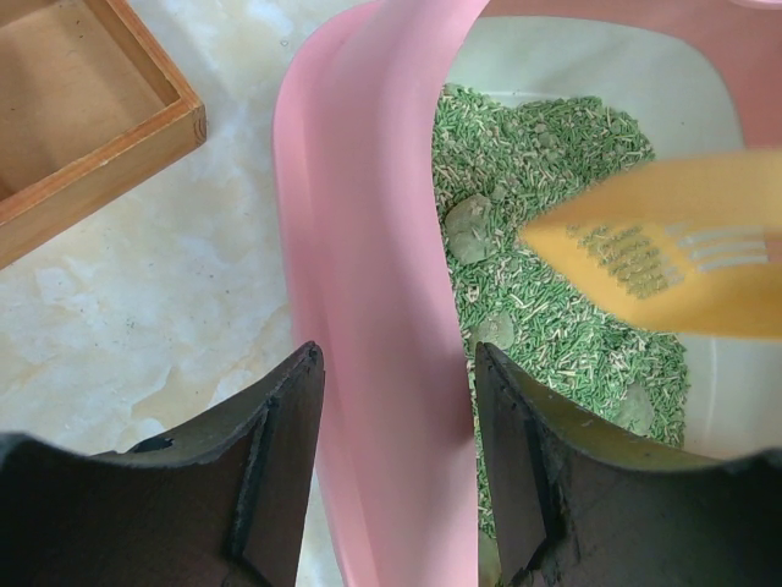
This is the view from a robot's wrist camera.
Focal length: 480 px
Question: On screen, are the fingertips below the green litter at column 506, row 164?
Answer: yes

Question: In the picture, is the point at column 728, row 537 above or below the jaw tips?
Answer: below

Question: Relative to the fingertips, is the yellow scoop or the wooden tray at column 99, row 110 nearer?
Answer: yellow scoop

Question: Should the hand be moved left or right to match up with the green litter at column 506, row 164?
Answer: right

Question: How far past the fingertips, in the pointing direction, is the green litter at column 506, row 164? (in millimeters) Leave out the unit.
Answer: 165

